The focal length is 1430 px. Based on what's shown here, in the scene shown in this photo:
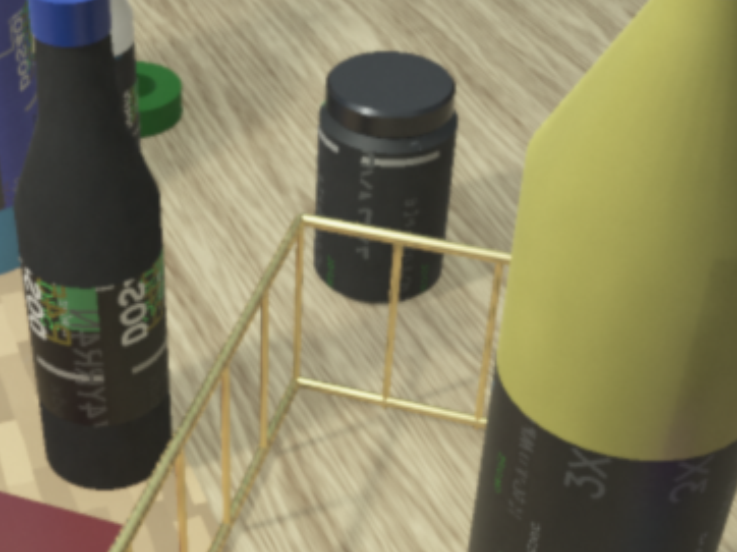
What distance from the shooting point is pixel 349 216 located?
729mm

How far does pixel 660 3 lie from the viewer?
403mm

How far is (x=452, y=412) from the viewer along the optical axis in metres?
0.686

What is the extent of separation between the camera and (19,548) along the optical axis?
605mm

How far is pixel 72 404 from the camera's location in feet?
1.999

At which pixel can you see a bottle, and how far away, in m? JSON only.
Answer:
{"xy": [638, 343], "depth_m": 0.424}
